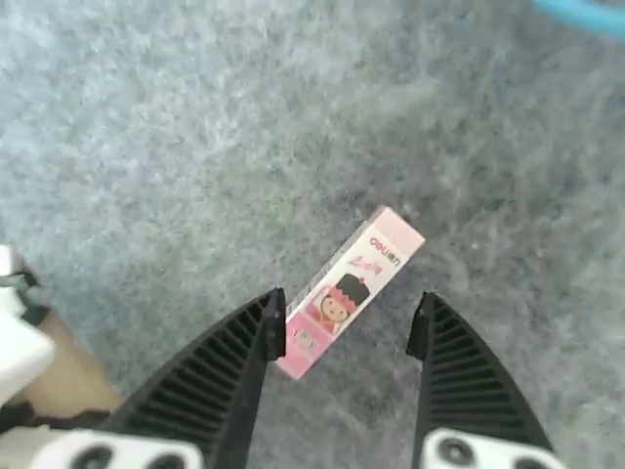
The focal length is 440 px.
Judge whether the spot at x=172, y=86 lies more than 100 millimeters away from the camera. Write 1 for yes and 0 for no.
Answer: 1
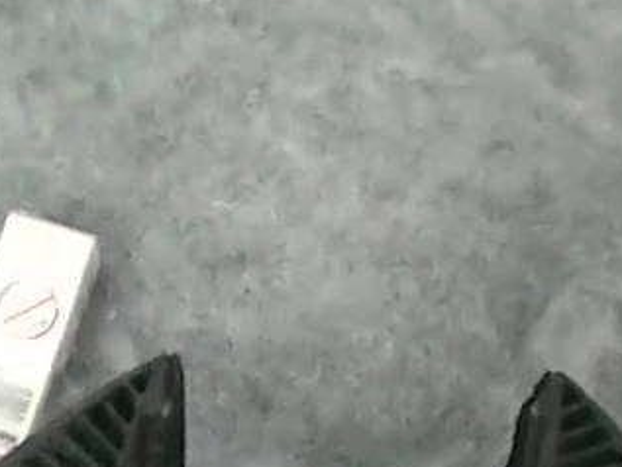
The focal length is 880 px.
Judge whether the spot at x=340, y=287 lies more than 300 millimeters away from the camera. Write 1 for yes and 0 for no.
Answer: 0
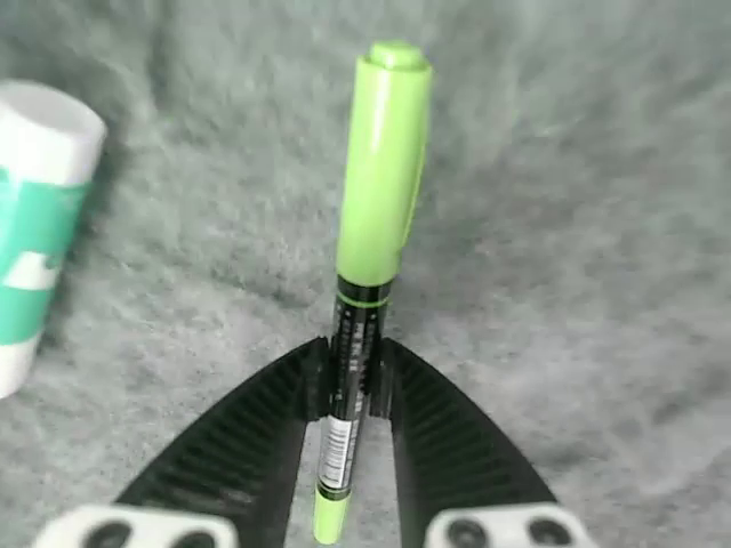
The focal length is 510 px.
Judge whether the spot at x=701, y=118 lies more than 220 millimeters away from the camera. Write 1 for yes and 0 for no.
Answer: 0
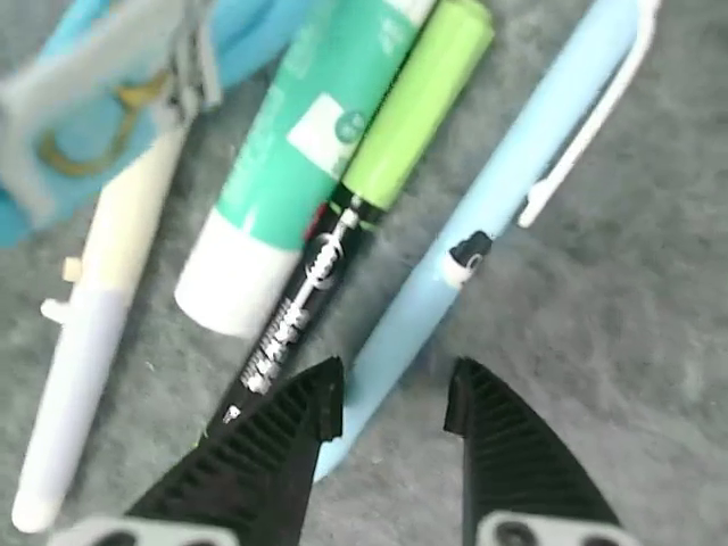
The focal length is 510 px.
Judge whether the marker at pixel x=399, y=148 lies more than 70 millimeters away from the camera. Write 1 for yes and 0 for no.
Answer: 1
